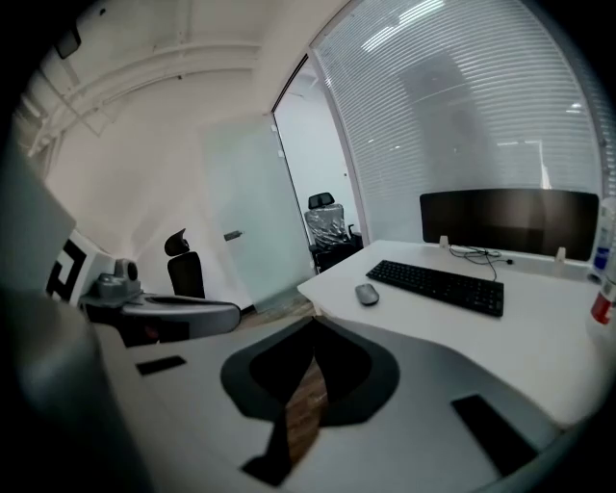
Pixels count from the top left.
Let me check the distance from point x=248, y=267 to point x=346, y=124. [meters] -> I get 1.62 m.
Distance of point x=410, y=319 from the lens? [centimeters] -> I'd estimate 30 cm.
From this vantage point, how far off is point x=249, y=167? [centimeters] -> 143 cm, roughly.
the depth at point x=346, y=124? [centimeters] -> Roughly 78 cm from the viewpoint.
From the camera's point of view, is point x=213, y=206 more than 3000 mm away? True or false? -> False
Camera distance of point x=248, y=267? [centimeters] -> It's roughly 158 cm from the lens.
